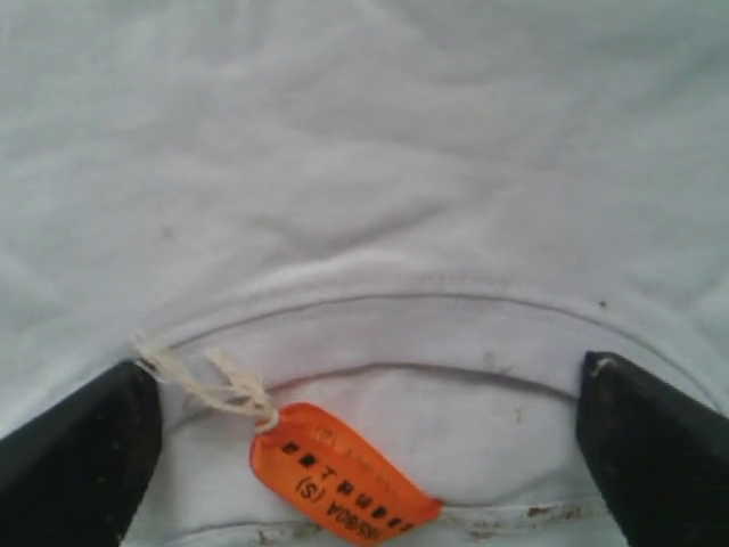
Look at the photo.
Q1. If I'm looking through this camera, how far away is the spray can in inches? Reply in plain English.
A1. I'd need a view that shows the spray can, and this one doesn't.

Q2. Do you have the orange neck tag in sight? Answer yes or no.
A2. yes

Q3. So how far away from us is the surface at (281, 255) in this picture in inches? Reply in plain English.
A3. It's roughly 4.5 inches from the lens.

